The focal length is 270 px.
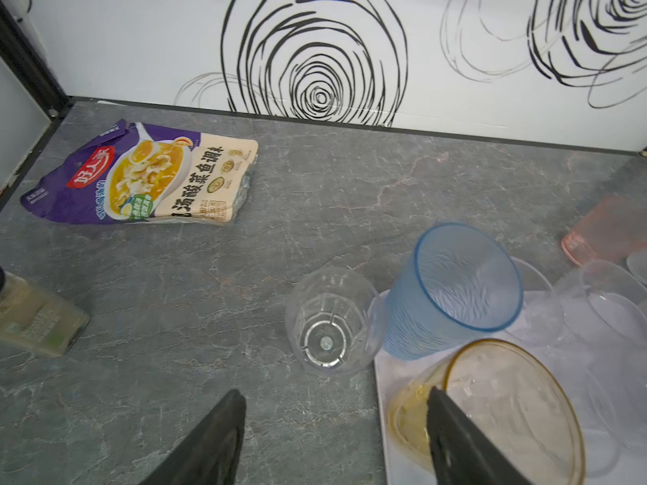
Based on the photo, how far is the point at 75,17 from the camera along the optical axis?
40.7cm

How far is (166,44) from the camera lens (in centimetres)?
43.3

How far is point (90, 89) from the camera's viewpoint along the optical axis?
1.560 feet

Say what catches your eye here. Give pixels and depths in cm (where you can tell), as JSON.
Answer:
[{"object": "tall amber tumbler", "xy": [497, 398], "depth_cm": 16.2}, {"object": "tall blue tumbler", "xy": [455, 285]}, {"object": "grey marbled table", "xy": [203, 273], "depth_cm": 32.4}]

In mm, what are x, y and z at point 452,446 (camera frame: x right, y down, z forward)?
(36, 53, 73)

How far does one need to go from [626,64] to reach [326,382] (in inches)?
27.63

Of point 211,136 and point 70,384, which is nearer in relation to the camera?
point 70,384

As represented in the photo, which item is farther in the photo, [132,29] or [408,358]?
[132,29]

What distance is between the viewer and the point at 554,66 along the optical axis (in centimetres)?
45.7

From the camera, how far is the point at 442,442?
0.079 metres

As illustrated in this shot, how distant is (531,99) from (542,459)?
0.577m

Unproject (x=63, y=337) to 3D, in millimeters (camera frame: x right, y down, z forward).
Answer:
(-238, 81, 261)

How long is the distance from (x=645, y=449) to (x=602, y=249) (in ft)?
0.707

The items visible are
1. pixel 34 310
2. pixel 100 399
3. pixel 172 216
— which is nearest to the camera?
pixel 34 310

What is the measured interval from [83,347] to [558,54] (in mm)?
760

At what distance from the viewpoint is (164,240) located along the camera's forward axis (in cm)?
34.0

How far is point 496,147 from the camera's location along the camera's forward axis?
512 mm

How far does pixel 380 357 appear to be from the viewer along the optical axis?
292mm
